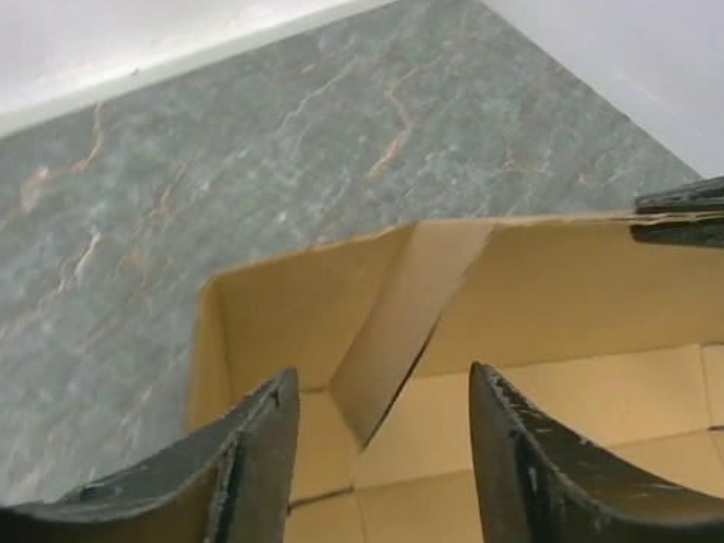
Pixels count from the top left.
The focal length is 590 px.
Q1. Hey, is the cardboard at pixel (650, 346) within 600 millimeters of your fingertips right now? Return a boolean.
A1. True

